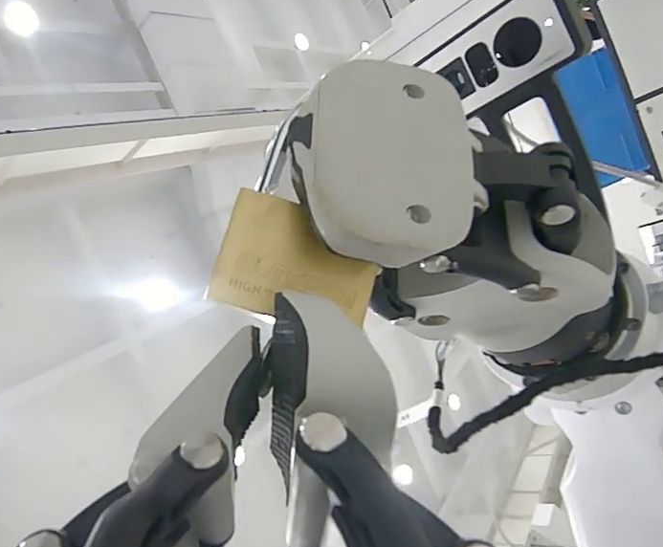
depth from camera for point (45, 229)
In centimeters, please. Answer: Roughly 288.3cm
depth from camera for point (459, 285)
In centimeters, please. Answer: Roughly 15.7cm
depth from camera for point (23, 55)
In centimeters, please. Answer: Roughly 325.0cm
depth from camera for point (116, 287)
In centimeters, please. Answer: Roughly 320.1cm
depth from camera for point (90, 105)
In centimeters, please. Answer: Roughly 351.8cm
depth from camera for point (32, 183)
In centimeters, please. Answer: Roughly 289.4cm
